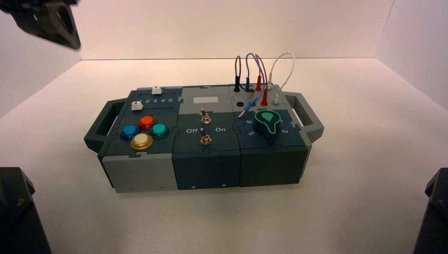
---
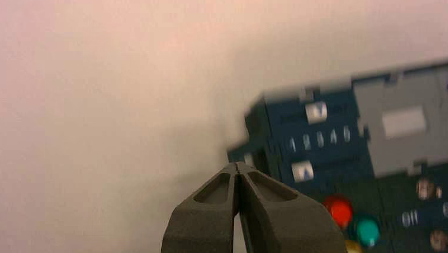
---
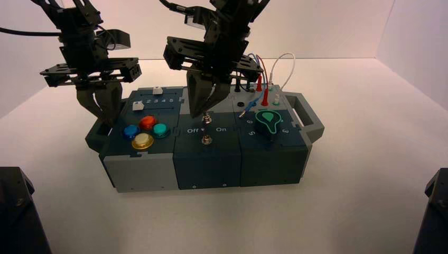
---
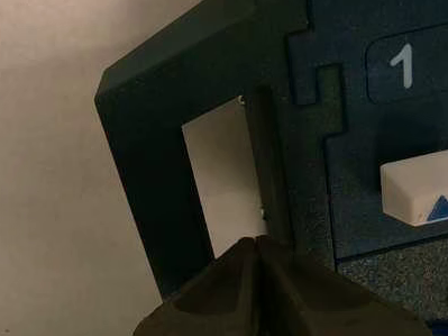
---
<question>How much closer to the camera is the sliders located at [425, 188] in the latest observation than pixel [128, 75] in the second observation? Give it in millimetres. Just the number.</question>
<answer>242</answer>
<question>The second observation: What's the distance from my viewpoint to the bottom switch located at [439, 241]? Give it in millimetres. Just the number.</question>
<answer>266</answer>
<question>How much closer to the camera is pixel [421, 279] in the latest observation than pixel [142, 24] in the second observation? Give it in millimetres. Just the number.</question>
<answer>223</answer>
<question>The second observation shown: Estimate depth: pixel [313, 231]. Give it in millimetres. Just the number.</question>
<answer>71</answer>
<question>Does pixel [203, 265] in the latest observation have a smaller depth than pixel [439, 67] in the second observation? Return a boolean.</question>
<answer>True</answer>
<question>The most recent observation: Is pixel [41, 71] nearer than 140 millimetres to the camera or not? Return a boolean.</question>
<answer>False</answer>
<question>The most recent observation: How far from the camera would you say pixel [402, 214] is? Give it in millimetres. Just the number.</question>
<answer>112</answer>
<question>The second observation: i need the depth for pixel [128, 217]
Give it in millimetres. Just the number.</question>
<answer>325</answer>
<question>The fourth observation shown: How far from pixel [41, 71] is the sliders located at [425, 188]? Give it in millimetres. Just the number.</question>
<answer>144</answer>
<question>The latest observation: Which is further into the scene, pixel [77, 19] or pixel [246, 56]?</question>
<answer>pixel [77, 19]</answer>
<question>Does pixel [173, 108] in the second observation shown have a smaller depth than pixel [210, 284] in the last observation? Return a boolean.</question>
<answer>False</answer>
